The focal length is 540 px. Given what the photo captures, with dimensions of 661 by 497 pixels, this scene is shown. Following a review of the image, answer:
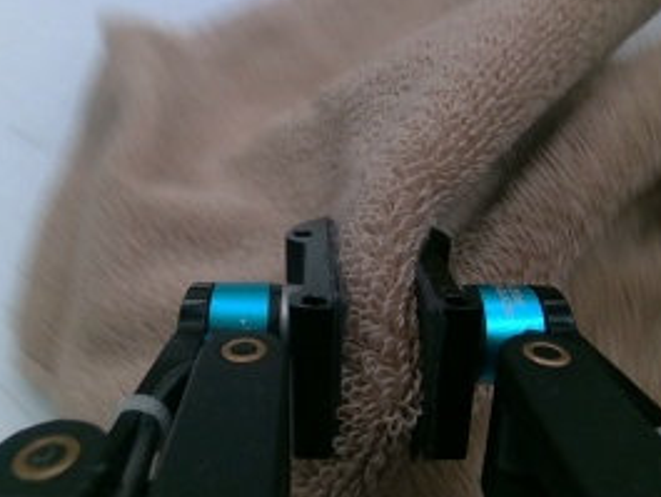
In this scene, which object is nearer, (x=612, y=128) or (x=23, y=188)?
(x=612, y=128)

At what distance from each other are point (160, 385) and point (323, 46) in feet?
0.745

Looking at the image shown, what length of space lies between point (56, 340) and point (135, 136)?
8.3 centimetres

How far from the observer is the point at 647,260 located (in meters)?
0.171

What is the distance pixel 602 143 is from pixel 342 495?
11.3 cm

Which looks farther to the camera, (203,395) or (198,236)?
(198,236)

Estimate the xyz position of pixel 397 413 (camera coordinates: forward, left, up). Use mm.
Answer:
(92, -11, -28)

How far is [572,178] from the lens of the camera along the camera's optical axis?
14.0cm

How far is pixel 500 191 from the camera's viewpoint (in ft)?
0.448

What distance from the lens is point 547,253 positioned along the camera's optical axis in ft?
0.427

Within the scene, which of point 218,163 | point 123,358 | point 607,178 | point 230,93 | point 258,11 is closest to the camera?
point 607,178

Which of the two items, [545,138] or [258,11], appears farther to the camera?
[258,11]

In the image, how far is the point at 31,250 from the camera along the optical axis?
0.207 metres

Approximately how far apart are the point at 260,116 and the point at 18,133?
109 mm

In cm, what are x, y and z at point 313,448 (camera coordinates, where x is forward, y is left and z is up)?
(8.6, 0.3, -3.2)

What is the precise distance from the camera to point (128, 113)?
0.216m

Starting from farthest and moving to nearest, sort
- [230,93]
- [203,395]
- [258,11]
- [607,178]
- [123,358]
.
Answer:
[258,11] → [230,93] → [123,358] → [607,178] → [203,395]

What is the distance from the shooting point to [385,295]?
0.098 meters

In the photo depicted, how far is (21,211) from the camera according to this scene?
0.708 feet

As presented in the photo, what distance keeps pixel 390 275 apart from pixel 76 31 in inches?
9.88

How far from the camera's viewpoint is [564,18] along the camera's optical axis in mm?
126

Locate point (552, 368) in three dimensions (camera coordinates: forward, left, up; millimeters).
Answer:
(68, -27, -15)

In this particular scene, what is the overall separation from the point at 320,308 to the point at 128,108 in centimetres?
17.3
